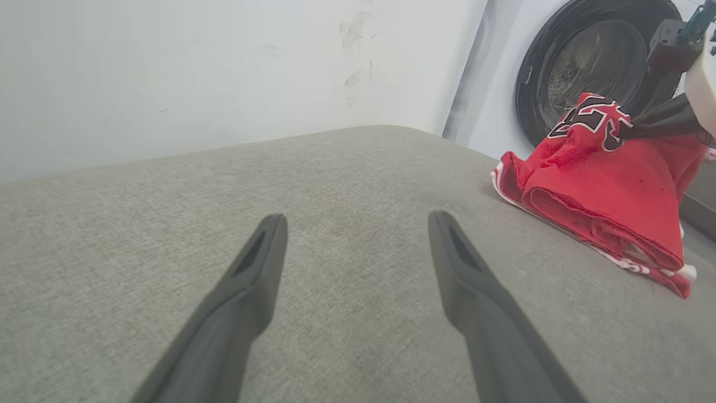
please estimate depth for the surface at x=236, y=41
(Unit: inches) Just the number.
20.2

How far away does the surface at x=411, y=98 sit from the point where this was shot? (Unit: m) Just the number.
0.924

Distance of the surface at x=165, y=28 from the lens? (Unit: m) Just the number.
0.438

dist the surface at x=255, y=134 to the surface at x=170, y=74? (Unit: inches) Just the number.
6.5

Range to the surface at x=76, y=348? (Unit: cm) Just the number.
13.7

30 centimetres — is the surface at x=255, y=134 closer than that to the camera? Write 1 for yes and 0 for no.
0

